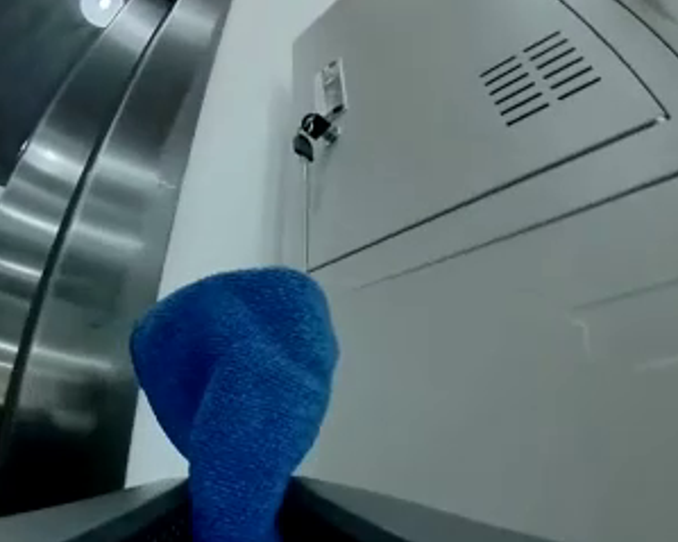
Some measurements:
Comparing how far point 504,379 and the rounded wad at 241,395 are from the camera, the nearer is the rounded wad at 241,395.
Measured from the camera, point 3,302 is 25.9 centimetres away.
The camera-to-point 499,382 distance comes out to 16.0 centimetres.
